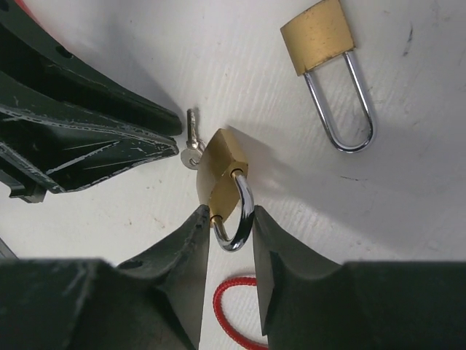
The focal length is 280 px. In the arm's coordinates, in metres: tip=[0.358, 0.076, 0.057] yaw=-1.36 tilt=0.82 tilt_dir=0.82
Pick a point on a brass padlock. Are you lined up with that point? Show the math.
Brass padlock: at (222, 185)
Where the gripper would land if lowered vertically: (263, 192)
Error right in the image: about -0.009 m
Error up in the image: about 0.011 m
Image right, in the arm's axes = (cos(yaw), sin(yaw)) = (cos(-1.36), sin(-1.36)) = (0.209, -0.978)
Image up, in the arm's axes = (-sin(yaw), cos(yaw)) = (0.978, 0.209)
Move = error right * image right + error up * image up = -0.009 * (0.209, -0.978) + 0.011 * (0.978, 0.209) = (0.009, 0.011) m
Target = tip + move = (0.358, 0.076) + (0.009, 0.011) = (0.367, 0.087) m
Length of the move = sqrt(0.009^2 + 0.011^2) = 0.014 m
Lined up (within 0.02 m)? 0.014 < 0.02, so yes
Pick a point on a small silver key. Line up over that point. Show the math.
Small silver key: at (191, 156)
Where the gripper would land if lowered vertically: (263, 192)
Error right in the image: about -0.056 m
Error up in the image: about 0.018 m
Image right, in the arm's axes = (cos(yaw), sin(yaw)) = (cos(-1.36), sin(-1.36)) = (0.209, -0.978)
Image up, in the arm's axes = (-sin(yaw), cos(yaw)) = (0.978, 0.209)
Move = error right * image right + error up * image up = -0.056 * (0.209, -0.978) + 0.018 * (0.978, 0.209) = (0.006, 0.059) m
Target = tip + move = (0.358, 0.076) + (0.006, 0.059) = (0.364, 0.135) m
Length of the move = sqrt(0.006^2 + 0.059^2) = 0.059 m
Already lined up (within 0.02 m)? 0.059 >= 0.02, so no
